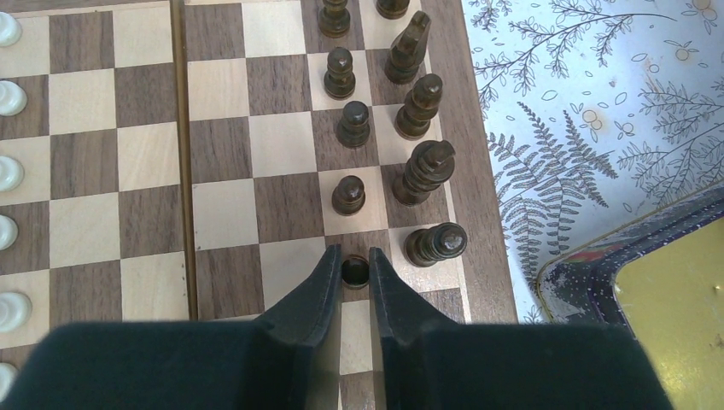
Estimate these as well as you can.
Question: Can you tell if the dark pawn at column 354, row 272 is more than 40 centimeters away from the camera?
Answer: No.

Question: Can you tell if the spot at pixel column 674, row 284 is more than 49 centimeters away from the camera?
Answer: No.

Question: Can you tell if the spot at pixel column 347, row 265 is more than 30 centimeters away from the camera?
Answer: No.

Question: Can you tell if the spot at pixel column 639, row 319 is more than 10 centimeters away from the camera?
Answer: Yes.

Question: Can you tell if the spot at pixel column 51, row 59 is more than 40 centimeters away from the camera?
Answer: No.

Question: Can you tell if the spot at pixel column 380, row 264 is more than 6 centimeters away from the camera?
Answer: Yes.

